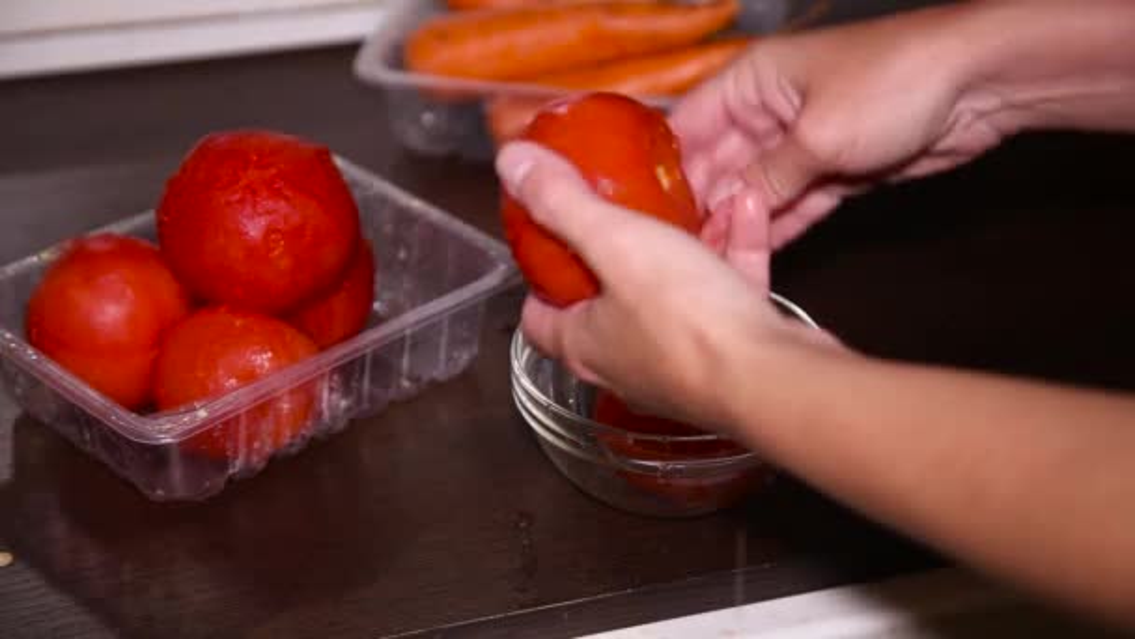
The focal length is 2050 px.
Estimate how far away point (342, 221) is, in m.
0.849
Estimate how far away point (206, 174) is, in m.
0.837
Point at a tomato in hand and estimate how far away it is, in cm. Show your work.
Position in the image: (611, 170)
Endpoints: (532, 290), (650, 107)
Apparent size = sqrt((650 - 532)^2 + (290 - 107)^2) = 218 px
Actual size: about 8.2 cm
Distance = focal length * actual size / apparent size = 2050 * 8.2 / 218 = 77.1 cm
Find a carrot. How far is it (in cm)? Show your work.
Position in the image: (618, 81)
Endpoints: (486, 116), (753, 42)
Apparent size = sqrt((753 - 486)^2 + (116 - 42)^2) = 277 px
Actual size: about 14.5 cm
Distance = focal length * actual size / apparent size = 2050 * 14.5 / 277 = 107.3 cm
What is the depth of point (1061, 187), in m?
1.058
